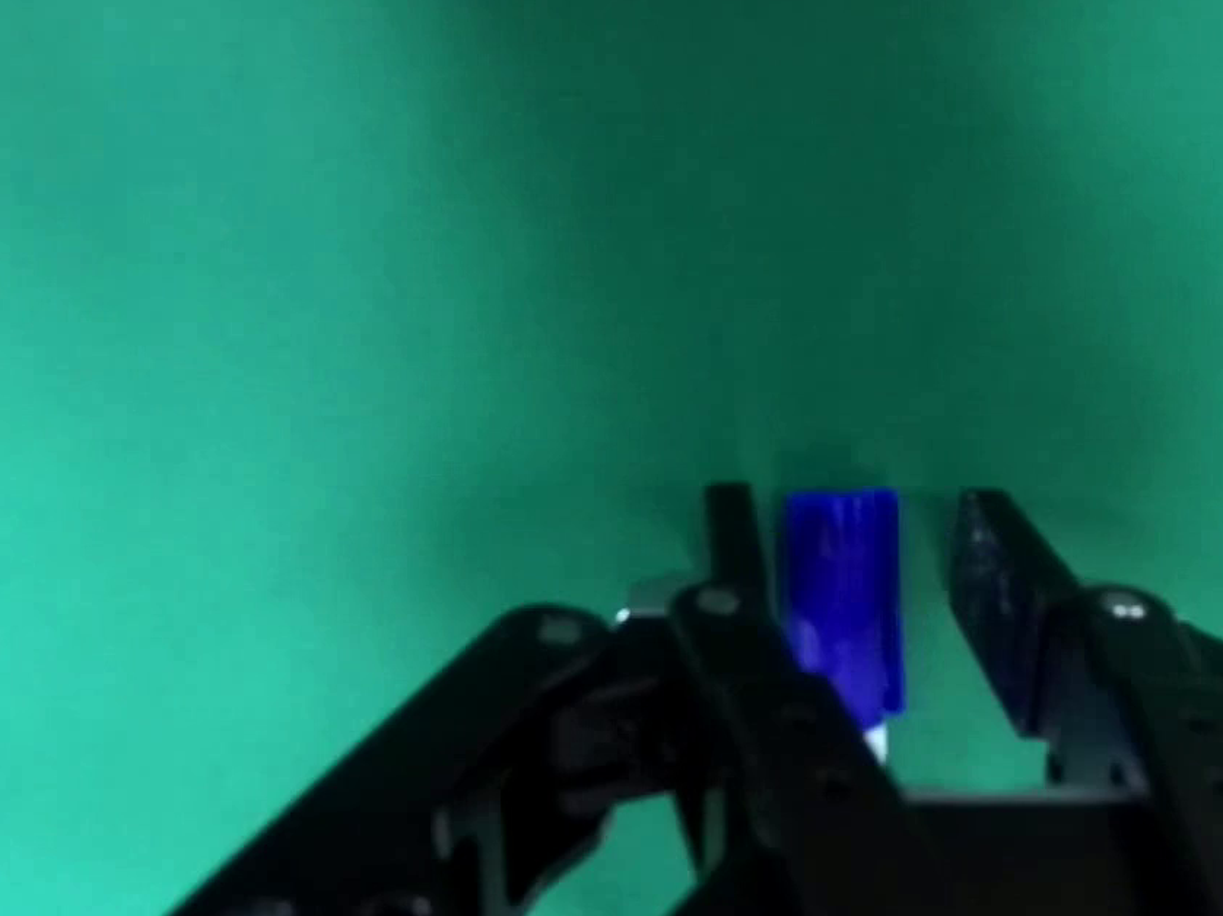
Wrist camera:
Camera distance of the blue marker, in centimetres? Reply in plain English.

Close to 16.7 cm.

